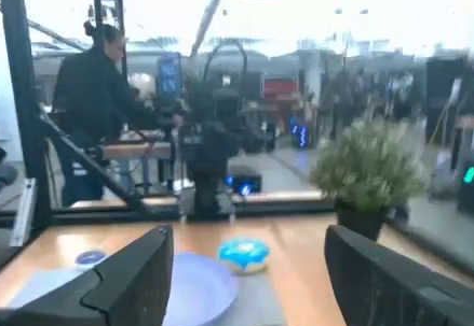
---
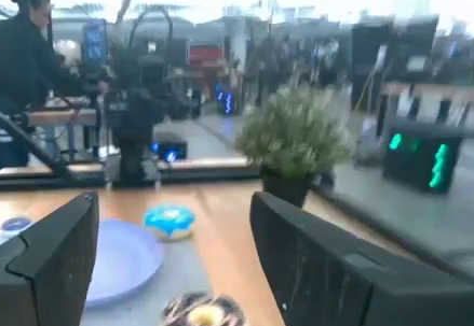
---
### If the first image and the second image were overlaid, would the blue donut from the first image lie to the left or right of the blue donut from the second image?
Right.

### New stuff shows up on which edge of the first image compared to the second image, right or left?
Left.

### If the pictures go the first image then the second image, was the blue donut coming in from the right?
Yes.

